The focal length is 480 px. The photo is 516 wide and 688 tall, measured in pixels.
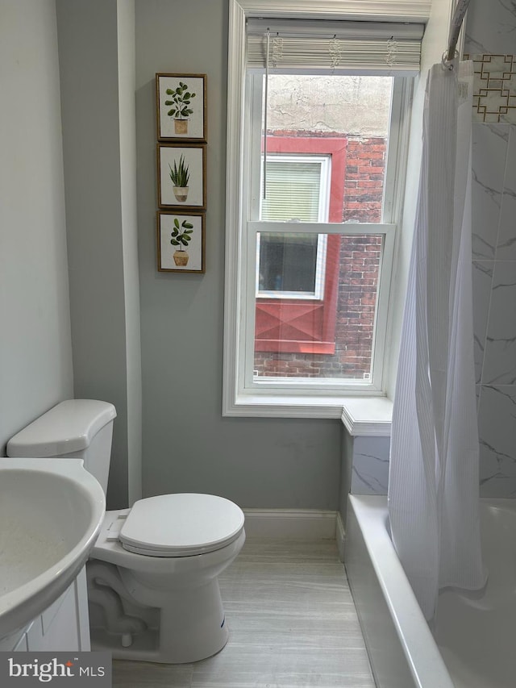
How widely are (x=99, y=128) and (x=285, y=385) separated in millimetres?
1276

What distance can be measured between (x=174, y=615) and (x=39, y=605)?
0.97 meters

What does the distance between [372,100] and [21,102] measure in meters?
1.35

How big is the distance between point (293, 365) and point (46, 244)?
45.7 inches

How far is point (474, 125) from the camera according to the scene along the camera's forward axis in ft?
5.58

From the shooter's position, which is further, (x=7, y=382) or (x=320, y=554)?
(x=320, y=554)

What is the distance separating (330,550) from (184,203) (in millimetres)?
1619

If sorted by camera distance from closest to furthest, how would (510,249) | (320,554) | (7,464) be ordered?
(7,464)
(510,249)
(320,554)

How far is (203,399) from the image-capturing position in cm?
210

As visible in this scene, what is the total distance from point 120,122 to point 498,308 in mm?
1532

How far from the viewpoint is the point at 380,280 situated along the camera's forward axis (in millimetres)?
2137

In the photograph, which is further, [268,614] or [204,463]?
[204,463]

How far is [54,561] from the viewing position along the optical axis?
0.92 metres

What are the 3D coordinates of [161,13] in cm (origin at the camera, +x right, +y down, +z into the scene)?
(-36, -124, 180)

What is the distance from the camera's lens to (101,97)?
5.43ft

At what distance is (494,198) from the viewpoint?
1.73 metres

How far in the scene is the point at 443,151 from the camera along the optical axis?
54.8 inches

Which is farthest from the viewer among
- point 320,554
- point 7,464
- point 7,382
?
point 320,554

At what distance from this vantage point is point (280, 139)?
6.64 ft

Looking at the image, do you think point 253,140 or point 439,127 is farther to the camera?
point 253,140

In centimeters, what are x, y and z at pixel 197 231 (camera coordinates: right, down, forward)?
(-24, -45, 193)

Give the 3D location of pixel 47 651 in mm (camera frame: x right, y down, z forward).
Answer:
(-444, 649, 1015)

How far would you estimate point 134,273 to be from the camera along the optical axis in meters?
1.92
